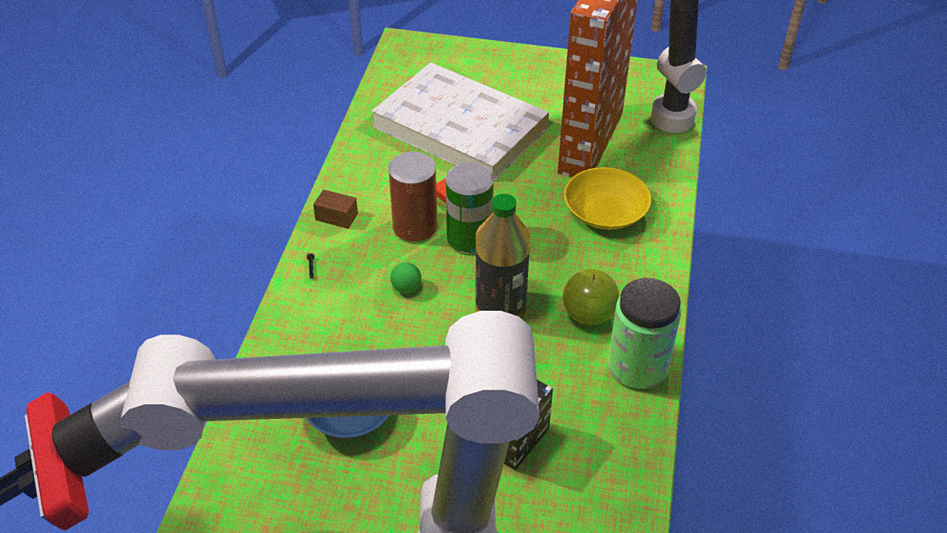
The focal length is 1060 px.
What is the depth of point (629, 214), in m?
1.573
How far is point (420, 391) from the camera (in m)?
0.928
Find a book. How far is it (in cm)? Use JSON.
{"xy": [460, 119], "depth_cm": 168.1}
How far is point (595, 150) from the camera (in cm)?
160.0
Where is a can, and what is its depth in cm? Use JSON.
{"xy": [413, 196], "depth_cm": 146.9}
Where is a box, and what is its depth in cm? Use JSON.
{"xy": [594, 80], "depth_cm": 149.4}
